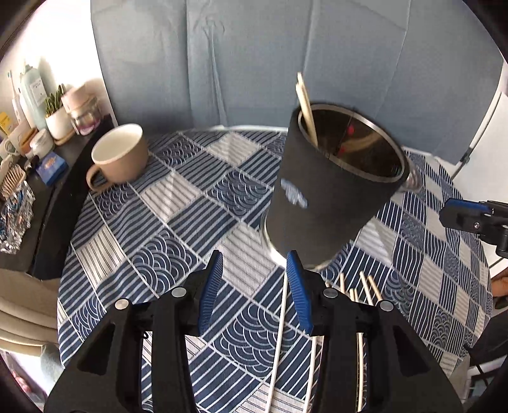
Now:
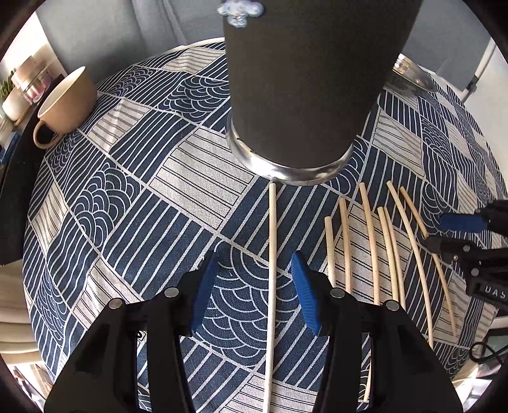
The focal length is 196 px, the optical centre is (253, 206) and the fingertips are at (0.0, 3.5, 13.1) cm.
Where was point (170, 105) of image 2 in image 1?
[218, 195]
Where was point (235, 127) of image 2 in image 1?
[266, 226]
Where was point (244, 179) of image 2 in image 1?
[269, 266]
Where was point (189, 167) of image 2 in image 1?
[234, 253]
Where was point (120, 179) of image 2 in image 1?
[179, 249]
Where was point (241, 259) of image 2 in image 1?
[263, 315]
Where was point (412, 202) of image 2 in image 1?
[377, 285]
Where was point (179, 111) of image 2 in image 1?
[225, 203]
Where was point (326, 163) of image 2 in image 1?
[324, 259]
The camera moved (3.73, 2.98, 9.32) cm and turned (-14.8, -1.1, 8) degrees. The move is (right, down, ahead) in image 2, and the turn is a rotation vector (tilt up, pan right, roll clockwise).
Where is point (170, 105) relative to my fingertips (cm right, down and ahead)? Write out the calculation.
Match in image 1: (218, 195)
Lens distortion: too large to triangulate
Depth: about 17.9 cm
Right of the camera: about -8.9 cm
Down from the camera: about -11.0 cm
Offset = (right, down, depth) - fingertips = (-8.9, -11.0, 17.9) - (0.0, 3.5, 13.1) = (-8.9, -14.5, 4.8) cm
Between the fingers? no
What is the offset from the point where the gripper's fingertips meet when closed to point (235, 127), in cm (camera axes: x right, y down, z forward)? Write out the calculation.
Match in image 1: (266, 226)
Lens distortion: too large to triangulate
Depth: about 14.6 cm
Right of the camera: about -1.4 cm
Down from the camera: about -6.3 cm
Offset = (right, down, depth) - fingertips = (-1.4, -6.3, 14.6) - (0.0, 3.5, 13.1) = (-1.4, -9.8, 1.5) cm
Between the fingers? no
